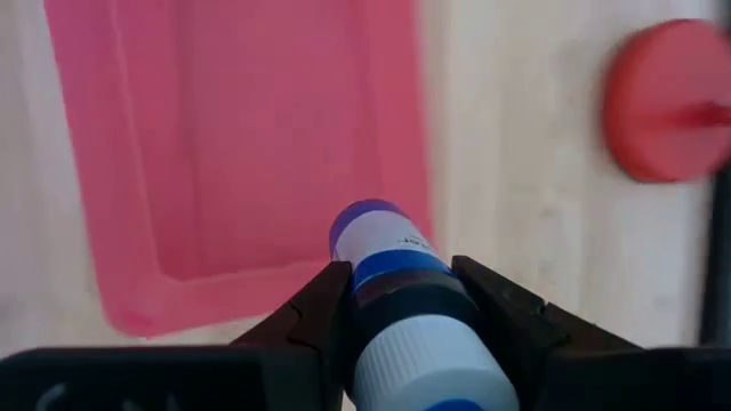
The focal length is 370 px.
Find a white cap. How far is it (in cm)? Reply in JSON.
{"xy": [427, 369], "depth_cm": 6.0}
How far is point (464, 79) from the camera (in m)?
0.295
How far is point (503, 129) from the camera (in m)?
0.311
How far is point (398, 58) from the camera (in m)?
0.278
